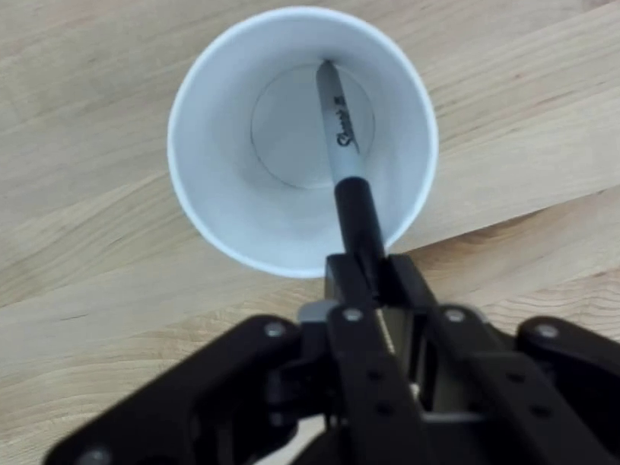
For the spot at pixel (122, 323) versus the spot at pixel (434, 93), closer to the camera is the spot at pixel (434, 93).
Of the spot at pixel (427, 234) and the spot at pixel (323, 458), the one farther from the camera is the spot at pixel (427, 234).
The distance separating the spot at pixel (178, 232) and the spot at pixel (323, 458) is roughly 0.234 metres.
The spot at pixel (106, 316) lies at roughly 0.322 metres from the camera.
